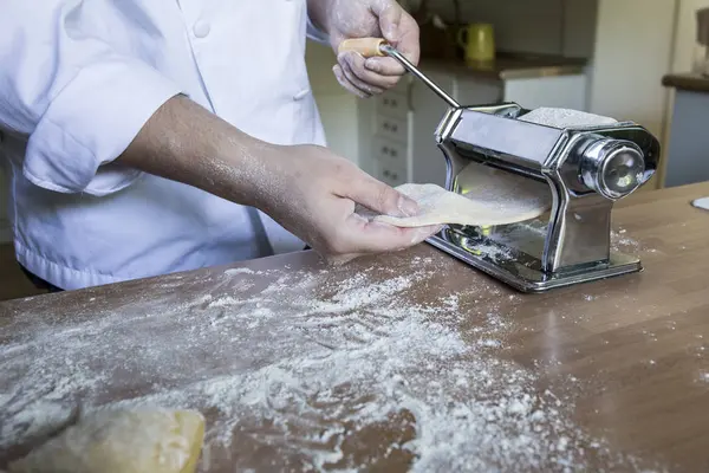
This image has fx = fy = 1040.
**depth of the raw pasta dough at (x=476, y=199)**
1032 mm

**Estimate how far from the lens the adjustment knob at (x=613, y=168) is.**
891 mm

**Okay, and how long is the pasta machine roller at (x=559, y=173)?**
311 mm

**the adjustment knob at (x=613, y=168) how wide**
51 mm

